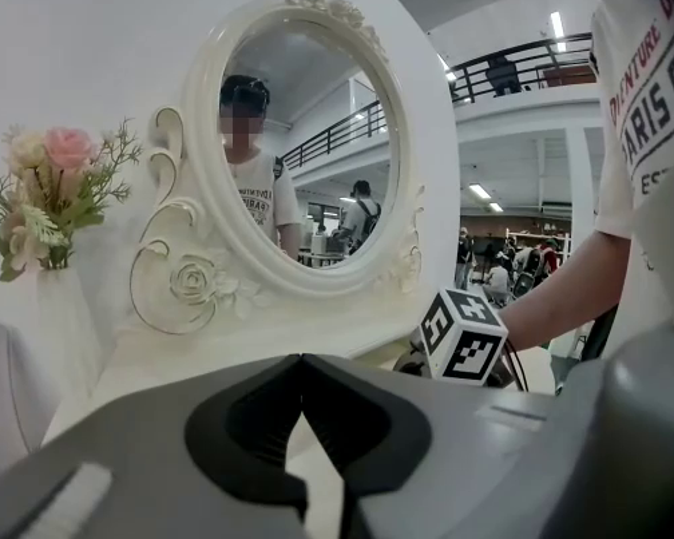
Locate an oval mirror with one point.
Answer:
(306, 147)

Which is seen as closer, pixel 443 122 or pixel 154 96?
pixel 154 96

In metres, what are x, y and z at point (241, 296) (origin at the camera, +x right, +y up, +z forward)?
(-0.143, -0.042, 0.281)

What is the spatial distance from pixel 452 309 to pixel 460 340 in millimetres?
30

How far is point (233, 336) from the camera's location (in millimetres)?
279

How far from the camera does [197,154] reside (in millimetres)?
194

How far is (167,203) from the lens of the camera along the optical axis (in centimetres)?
19.0

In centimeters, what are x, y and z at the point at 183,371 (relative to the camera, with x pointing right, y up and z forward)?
(-18.1, -12.9, 19.0)

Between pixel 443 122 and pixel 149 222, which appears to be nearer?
pixel 149 222

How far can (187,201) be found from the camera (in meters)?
0.20

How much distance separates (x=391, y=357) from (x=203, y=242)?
432 mm

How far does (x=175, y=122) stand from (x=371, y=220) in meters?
0.44

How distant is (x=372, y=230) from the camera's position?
50.9 cm

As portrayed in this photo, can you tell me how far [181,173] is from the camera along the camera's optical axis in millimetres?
192

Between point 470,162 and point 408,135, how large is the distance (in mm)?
4020

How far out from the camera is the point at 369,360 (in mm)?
418

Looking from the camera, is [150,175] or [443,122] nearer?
[150,175]

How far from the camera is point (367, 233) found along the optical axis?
49.7 centimetres
